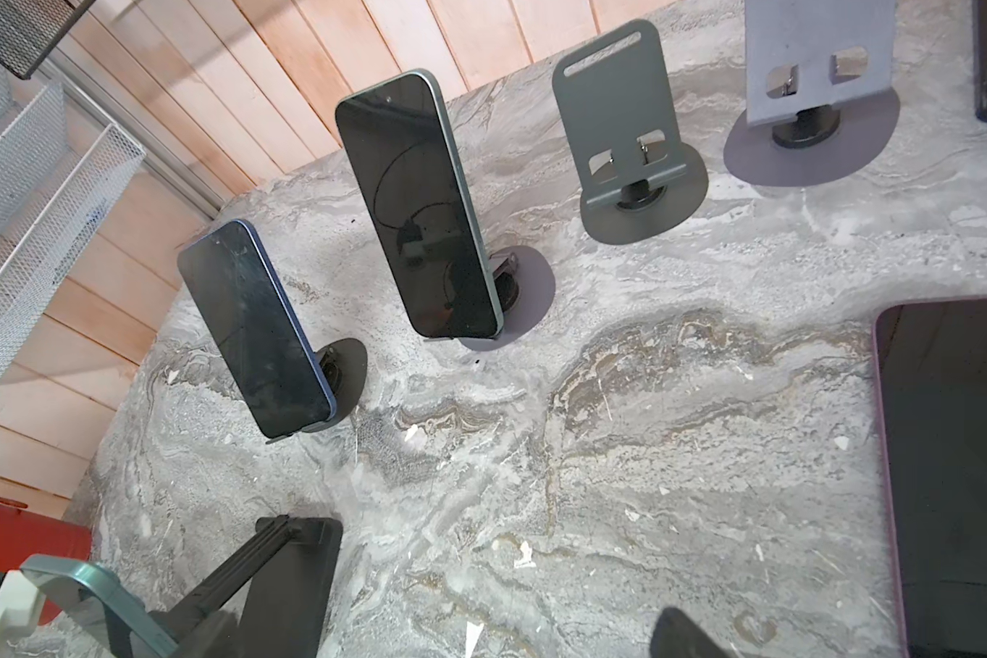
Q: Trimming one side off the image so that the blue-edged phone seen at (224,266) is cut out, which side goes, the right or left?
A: left
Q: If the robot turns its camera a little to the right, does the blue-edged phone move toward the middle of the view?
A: no
